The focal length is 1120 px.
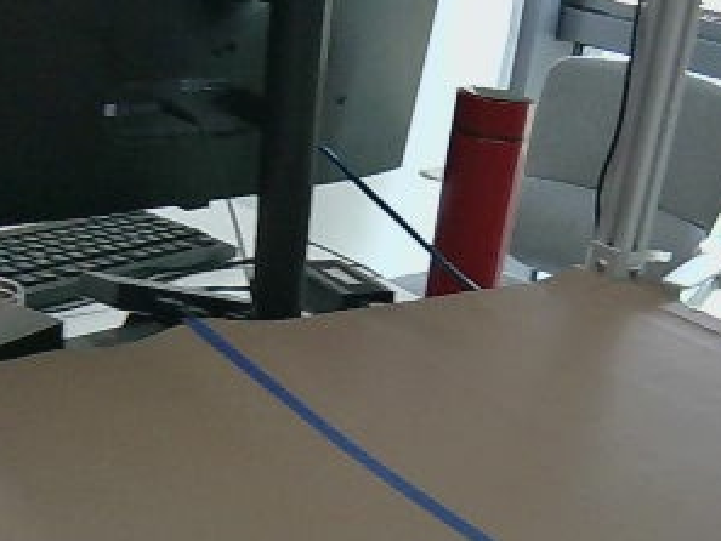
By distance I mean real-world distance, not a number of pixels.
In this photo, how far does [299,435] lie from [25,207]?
0.273m

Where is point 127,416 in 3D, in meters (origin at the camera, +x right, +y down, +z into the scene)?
(-0.118, 0.074, 0.564)

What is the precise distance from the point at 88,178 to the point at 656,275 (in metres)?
0.475

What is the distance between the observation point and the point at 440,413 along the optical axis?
24.49 inches

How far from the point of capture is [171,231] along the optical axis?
3.701ft

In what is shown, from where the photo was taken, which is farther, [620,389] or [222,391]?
[620,389]

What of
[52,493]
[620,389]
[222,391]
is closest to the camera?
[52,493]

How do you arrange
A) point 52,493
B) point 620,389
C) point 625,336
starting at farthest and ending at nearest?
point 625,336 > point 620,389 > point 52,493

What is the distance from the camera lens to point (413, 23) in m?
0.958

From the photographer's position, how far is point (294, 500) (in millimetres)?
507

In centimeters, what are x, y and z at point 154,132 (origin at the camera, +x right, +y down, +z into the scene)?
(-14.1, -9.4, 78.1)

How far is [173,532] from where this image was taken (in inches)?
18.40

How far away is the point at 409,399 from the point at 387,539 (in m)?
0.156

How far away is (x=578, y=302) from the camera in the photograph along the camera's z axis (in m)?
0.849

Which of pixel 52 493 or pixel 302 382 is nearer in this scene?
pixel 52 493

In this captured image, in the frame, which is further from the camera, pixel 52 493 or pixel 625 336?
pixel 625 336

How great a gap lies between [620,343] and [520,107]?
0.756 feet

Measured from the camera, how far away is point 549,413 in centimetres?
64.3

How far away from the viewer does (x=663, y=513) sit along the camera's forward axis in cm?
54.7

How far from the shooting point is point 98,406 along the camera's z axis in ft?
1.866

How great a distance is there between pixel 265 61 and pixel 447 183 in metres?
0.227

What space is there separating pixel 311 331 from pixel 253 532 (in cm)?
24.8

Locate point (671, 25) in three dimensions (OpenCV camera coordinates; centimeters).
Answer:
(22.7, -17.8, 83.9)
